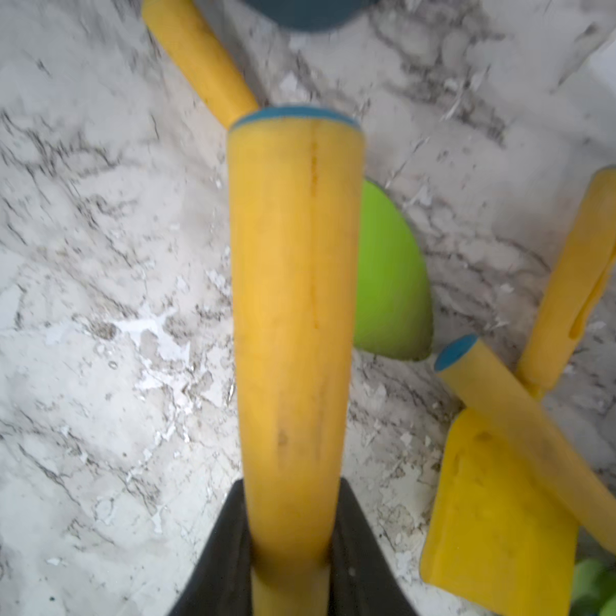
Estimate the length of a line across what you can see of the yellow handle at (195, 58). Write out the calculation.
Real span: about 2.2 cm
Endpoints: (180, 69), (219, 42)
Span in pixels = sqrt((219 - 180)^2 + (69 - 42)^2) = 47 px
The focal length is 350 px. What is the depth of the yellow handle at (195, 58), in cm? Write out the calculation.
Depth = focal length * real span / span in pixels = 350 * 2.2 / 47 = 16.4 cm
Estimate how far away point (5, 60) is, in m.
0.206
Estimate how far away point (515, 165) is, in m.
0.186
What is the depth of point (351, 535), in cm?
6.9
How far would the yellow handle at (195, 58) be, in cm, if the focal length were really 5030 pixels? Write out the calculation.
Depth = focal length * real span / span in pixels = 5030 * 2.2 / 47 = 235.4 cm
